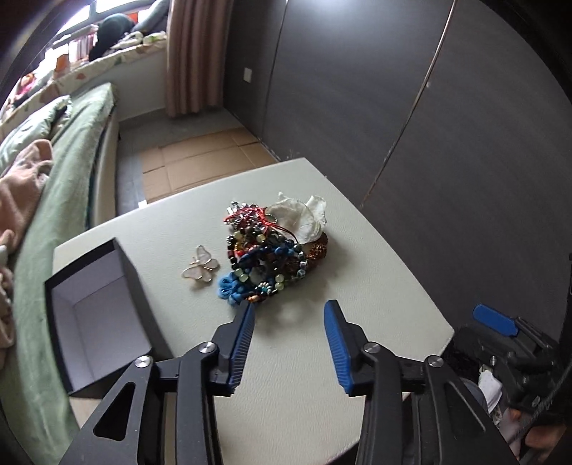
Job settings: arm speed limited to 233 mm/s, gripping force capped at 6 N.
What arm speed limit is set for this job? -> The arm speed is limited to 233 mm/s.
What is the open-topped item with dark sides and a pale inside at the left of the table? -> A box or tray
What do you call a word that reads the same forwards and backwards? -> A palindrome
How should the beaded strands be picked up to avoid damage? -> Gently, without tugging the strands
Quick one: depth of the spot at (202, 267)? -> 21.7 cm
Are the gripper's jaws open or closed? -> The gripper is open, with a clear gap between its two fingers.
